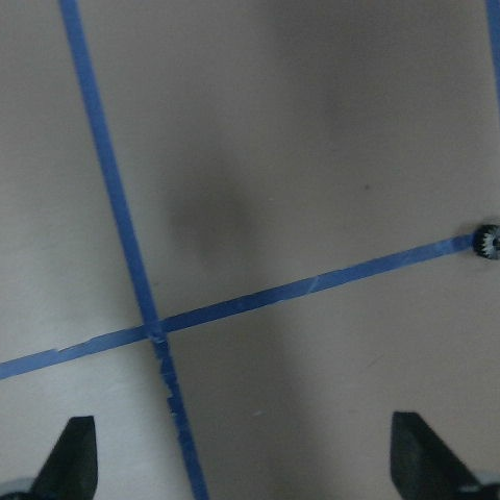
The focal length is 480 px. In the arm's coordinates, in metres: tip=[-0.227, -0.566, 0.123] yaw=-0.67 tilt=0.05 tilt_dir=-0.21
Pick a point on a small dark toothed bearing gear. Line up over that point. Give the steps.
Small dark toothed bearing gear: at (493, 240)
Going straight down, the gripper lands at: (214, 324)
Offset right in the picture ≈ 0.174 m
Offset up in the picture ≈ 0.048 m
Picture right, in the arm's axes = (cos(yaw), sin(yaw)) = (cos(-0.67), sin(-0.67)) = (0.784, -0.621)
Picture up, in the arm's axes = (-sin(yaw), cos(yaw)) = (0.621, 0.784)
Move = offset right × picture right + offset up × picture up = 0.174 × (0.784, -0.621) + 0.048 × (0.621, 0.784) = (0.166, -0.070) m
Goal = tip + move = (-0.227, -0.566) + (0.166, -0.070) = (-0.061, -0.636) m
Distance to move = √(0.166² + (-0.070)²) = 0.180 m
Lined up already (within 0.02 m)? 0.180 ≥ 0.02, so no
